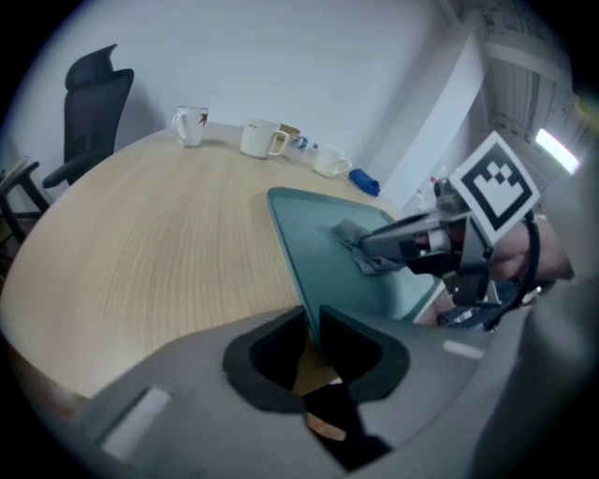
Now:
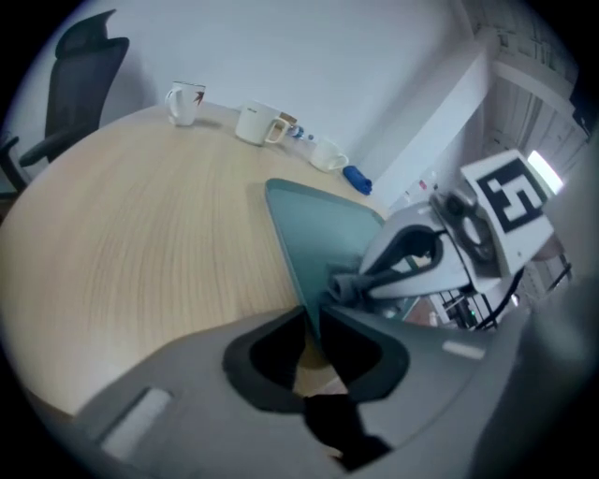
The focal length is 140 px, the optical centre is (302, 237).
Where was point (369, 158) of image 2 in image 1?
[375, 160]
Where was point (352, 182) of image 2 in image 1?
[359, 185]
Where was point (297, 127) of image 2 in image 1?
[301, 138]
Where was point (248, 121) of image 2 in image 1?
[250, 136]
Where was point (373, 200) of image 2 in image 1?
[383, 201]
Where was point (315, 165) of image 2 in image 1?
[320, 171]
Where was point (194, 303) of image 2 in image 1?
[198, 303]
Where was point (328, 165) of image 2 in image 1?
[332, 170]
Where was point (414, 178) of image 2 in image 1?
[424, 175]
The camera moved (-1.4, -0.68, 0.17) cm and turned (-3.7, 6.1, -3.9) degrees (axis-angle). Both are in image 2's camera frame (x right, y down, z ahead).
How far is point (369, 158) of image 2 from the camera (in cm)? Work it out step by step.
Match in image 1: (375, 160)
Lens distortion: too large to triangulate
Depth ≈ 102.6 cm
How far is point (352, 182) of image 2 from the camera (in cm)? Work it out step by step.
Match in image 1: (359, 185)
Lens distortion: small
Corrected for the turn = (359, 185) rotated by (3.7, -6.1, 3.9) degrees = (347, 180)
Disparity in x = 347 - 352 = -5 px, too small to triangulate
Depth ≈ 51.6 cm
